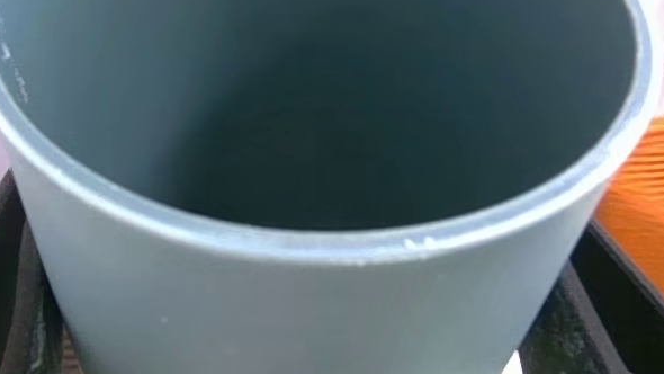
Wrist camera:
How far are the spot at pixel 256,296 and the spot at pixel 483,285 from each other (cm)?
Roughly 2.1 cm.

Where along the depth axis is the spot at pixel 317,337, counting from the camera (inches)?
Roughly 2.6 in.

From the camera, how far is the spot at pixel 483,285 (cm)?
Roughly 6.7 cm.

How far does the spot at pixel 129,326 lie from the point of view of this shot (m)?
Roughly 0.072 m.

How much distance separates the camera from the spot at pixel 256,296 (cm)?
Roughly 6.2 cm.

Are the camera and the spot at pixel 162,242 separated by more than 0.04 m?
Yes.

